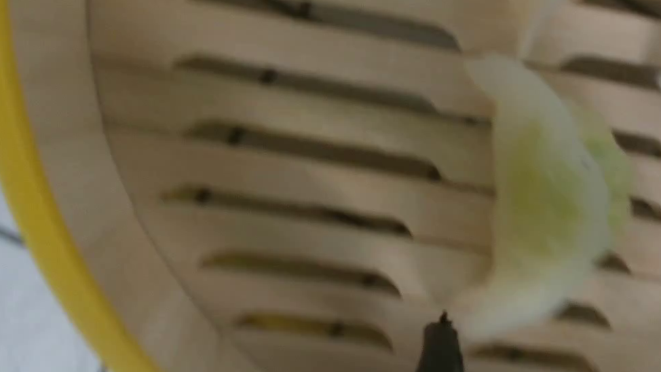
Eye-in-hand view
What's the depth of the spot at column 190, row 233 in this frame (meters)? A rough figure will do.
0.13 m.

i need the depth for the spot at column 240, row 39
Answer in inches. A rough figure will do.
5 in.

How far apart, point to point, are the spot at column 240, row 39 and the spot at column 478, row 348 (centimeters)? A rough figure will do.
9 cm.

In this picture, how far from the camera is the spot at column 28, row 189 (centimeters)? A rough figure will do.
9 cm.

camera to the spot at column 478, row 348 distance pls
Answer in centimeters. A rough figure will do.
14 cm.

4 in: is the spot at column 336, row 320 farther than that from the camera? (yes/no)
Yes.

